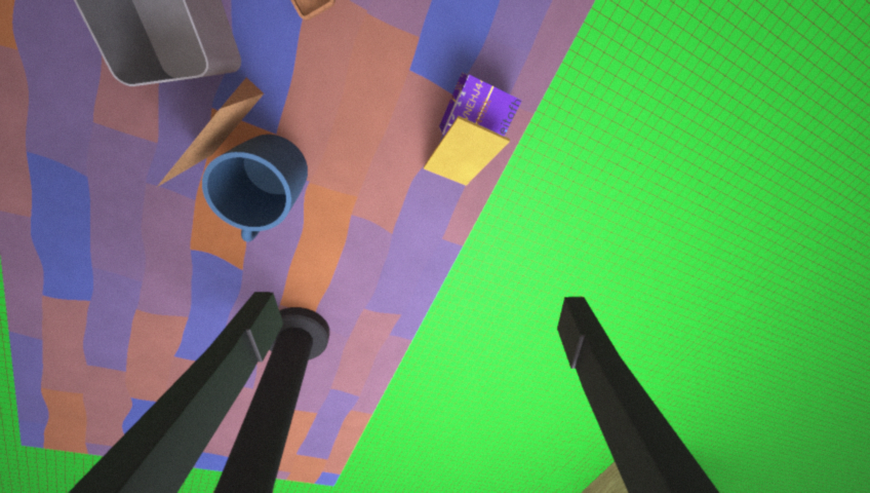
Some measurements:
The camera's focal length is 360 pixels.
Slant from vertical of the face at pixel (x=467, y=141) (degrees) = 48
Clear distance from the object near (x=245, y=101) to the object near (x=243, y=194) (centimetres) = 1.5
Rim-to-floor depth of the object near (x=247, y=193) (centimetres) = 8.5
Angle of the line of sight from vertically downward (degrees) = 30
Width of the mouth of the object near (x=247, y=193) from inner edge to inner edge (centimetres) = 6.9
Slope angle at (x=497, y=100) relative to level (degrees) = 0
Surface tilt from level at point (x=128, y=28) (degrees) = 90
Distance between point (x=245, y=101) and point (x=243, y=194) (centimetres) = 10.3
